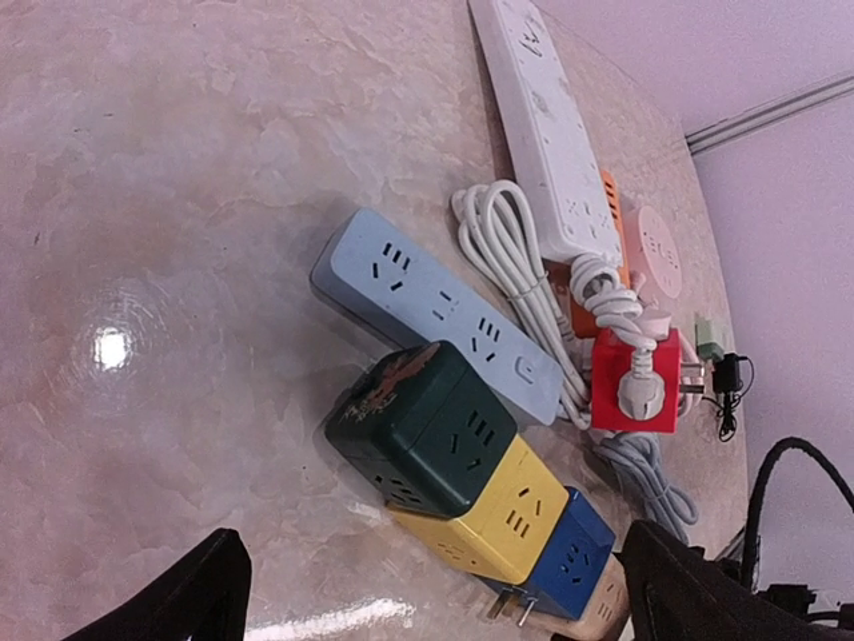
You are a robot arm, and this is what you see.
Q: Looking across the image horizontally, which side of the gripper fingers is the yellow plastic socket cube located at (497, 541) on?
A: right
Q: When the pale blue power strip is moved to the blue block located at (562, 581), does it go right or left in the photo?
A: right
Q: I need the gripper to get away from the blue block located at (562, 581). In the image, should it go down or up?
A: up
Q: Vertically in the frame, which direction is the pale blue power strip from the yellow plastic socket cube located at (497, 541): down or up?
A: up
